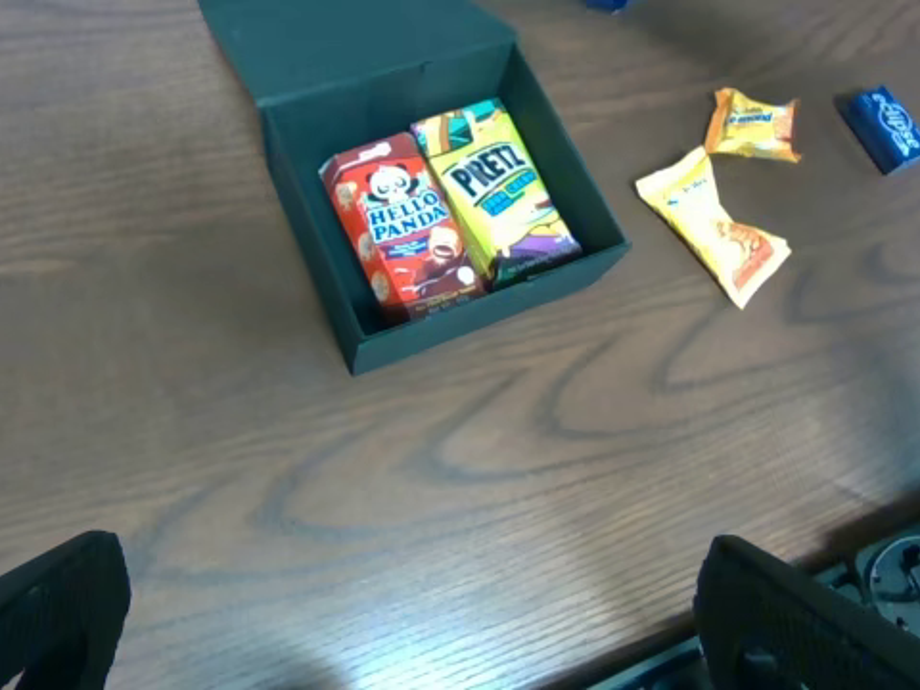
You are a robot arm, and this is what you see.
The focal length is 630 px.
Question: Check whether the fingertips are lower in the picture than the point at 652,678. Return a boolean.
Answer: False

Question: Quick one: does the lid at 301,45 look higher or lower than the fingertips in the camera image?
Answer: Higher

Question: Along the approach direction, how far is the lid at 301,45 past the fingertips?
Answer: 43.4 centimetres

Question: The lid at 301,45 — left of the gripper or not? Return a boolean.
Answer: True

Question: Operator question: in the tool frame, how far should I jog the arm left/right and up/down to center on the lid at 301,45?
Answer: 7.8 centimetres left, 7.0 centimetres up

